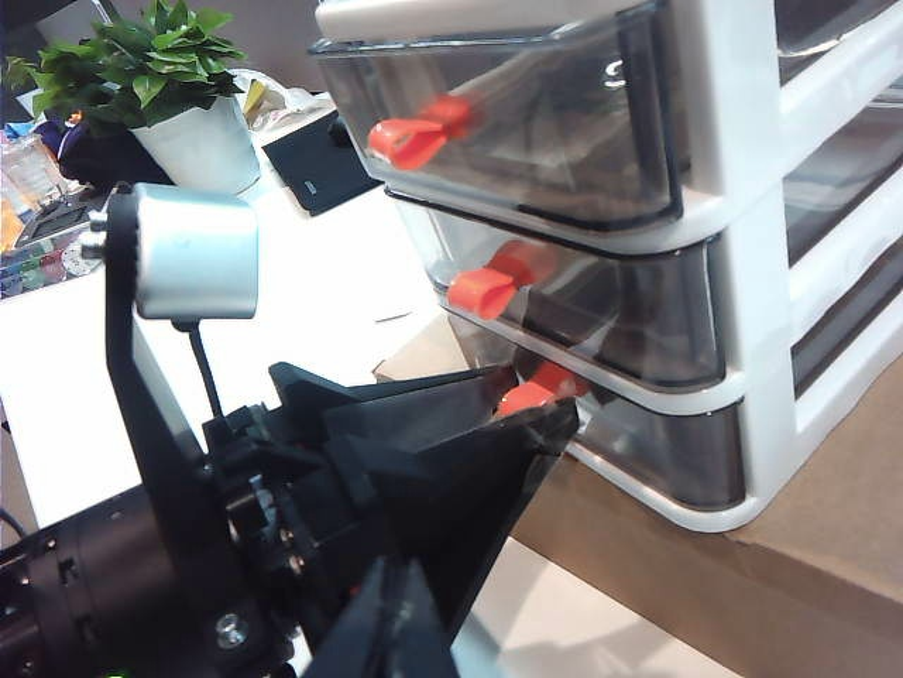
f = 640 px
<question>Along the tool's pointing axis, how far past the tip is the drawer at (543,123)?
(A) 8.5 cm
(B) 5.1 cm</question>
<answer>A</answer>
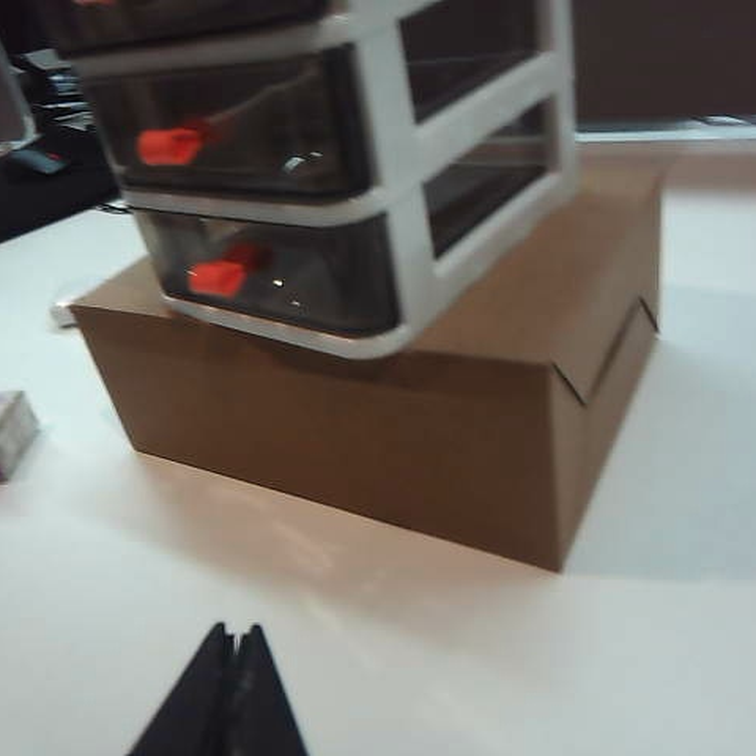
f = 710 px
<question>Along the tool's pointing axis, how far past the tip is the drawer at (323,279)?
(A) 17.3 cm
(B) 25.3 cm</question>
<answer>A</answer>
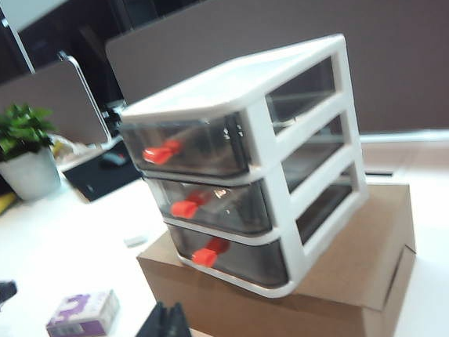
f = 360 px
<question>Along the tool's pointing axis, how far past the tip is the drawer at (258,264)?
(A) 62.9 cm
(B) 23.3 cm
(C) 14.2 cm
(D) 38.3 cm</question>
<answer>C</answer>
